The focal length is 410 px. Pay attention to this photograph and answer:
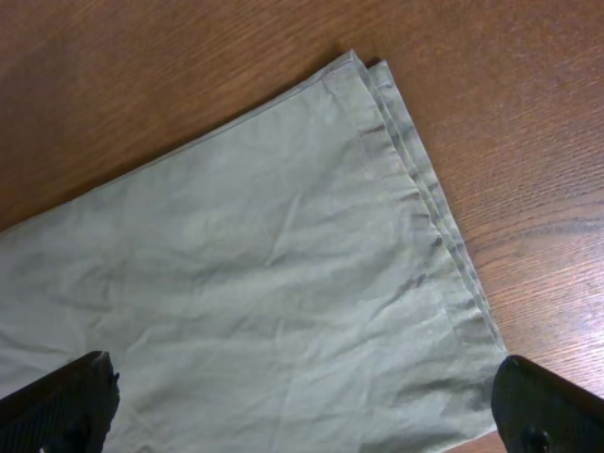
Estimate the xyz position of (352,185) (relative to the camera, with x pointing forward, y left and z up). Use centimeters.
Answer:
(27.0, -3.4, 2.7)

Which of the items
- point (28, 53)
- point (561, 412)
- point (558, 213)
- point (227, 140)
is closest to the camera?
point (561, 412)

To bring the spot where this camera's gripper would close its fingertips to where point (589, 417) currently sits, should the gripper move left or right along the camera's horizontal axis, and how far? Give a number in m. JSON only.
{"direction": "right", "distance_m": 0.046}

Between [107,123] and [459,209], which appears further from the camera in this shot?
[107,123]

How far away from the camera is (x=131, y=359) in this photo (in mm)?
338

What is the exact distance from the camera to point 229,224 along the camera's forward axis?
0.30 m

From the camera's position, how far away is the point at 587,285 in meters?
0.25

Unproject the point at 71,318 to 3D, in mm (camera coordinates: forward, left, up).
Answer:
(345, 195, -78)

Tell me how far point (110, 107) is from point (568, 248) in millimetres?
326

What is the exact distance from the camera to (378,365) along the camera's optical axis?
0.951 ft

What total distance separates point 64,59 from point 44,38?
0.073ft

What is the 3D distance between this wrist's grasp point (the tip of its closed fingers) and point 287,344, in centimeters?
21.5

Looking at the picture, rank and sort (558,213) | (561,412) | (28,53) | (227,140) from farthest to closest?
(28,53) > (227,140) > (558,213) > (561,412)

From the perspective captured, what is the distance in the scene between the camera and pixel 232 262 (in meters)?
0.30

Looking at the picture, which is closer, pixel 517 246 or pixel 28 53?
pixel 517 246

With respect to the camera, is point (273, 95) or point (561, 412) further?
point (273, 95)

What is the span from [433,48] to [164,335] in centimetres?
28.4

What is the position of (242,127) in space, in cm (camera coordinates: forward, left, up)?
(28.0, 4.1, 6.8)

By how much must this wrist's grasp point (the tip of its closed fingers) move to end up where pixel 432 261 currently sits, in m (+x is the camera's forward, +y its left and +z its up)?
(0.173, -0.085, 0.012)

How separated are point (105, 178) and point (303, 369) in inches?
8.23

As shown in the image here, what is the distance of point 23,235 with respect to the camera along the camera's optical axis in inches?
13.39

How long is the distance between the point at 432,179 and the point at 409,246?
0.05 meters

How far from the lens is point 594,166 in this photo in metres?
0.24

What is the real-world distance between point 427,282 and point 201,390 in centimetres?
19.7

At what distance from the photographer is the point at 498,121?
0.24 meters

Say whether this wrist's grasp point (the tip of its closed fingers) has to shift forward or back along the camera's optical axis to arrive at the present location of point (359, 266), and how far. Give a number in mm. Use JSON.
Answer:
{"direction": "forward", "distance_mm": 185}

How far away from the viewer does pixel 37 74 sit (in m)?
0.31
